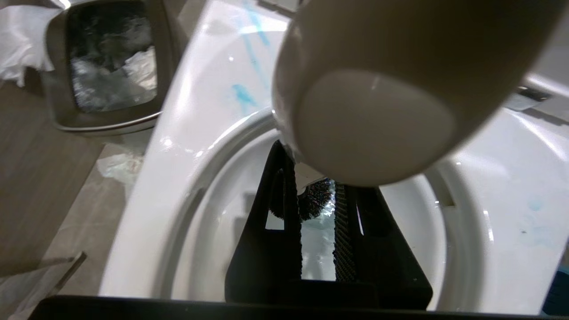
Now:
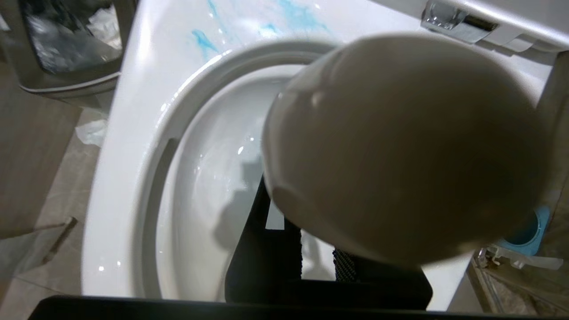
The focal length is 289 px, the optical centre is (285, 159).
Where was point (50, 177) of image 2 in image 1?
[65, 208]
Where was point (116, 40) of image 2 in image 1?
[149, 80]
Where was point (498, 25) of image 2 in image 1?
[550, 96]
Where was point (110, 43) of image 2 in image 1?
[143, 84]
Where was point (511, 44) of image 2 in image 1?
[563, 115]
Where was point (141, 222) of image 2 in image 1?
[162, 278]
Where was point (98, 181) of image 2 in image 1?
[123, 233]
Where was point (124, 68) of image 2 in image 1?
[162, 116]
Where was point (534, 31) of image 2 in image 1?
out of view
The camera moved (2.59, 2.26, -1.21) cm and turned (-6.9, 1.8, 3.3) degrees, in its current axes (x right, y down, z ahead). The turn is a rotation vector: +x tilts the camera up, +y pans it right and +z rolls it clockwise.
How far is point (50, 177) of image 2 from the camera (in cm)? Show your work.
In image 1: (65, 208)
Lens distortion: small
Without the rotation = (65, 208) rotated by (6.9, -1.8, -3.3) degrees = (56, 186)
Shift in y = 186 − 177 = 9 px, too small to triangulate
Estimated depth ≈ 66.1 cm
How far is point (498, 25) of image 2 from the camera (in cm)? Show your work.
In image 1: (550, 96)
Lens distortion: small
Without the rotation = (550, 96) rotated by (6.9, -1.8, -3.3) degrees = (538, 45)
Shift in x = 538 − 498 = 40 px
Pixels from centre = 538 − 285 = 253 px
Depth = (focal length × move right − pixels from centre × move ahead) ÷ shift = (289 × 2.59 − 253 × (-1.21)) ÷ 40 = (748.51 − (-306.13)) ÷ 40 = 1054.64 ÷ 40 = 26.4 cm
